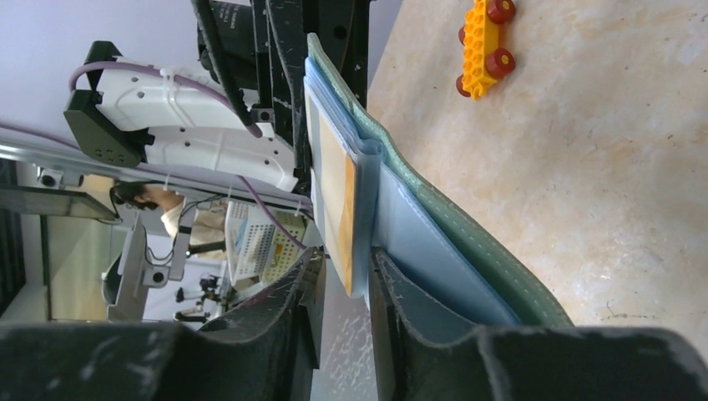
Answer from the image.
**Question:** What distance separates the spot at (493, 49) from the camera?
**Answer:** 372 mm from the camera.

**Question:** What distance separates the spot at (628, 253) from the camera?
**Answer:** 232 mm from the camera.

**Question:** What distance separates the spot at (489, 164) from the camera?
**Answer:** 369 mm from the camera.

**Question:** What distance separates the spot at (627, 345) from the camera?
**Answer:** 32 mm from the camera.

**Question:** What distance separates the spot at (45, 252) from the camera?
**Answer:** 4015 mm from the camera.

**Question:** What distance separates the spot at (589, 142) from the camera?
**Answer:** 271 mm from the camera.

